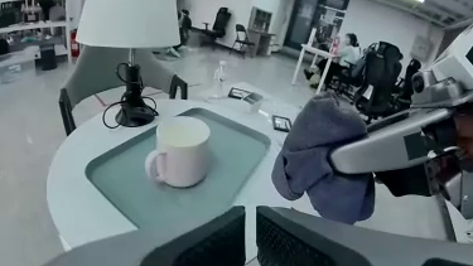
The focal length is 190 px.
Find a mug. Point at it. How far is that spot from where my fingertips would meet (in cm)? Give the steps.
Where the fingertips would meet: at (261, 202), depth ≈ 11.0 cm
Mug: at (181, 151), depth ≈ 26.0 cm
Forward = object depth - fingertip depth = 26.0 - 11.0 = 15.0 cm
Right of the fingertips ≈ -10.4 cm
Down from the fingertips ≈ -0.1 cm
Distance = sqrt(forward^2 + right^2 + down^2) = sqrt(15.0^2 + (-10.4)^2 + (-0.1)^2) = 18.3 cm
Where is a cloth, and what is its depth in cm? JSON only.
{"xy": [323, 159], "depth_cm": 15.2}
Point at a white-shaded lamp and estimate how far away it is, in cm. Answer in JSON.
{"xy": [126, 1], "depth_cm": 25.3}
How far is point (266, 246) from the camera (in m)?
0.099
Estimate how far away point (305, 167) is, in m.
0.160
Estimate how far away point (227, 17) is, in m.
4.588
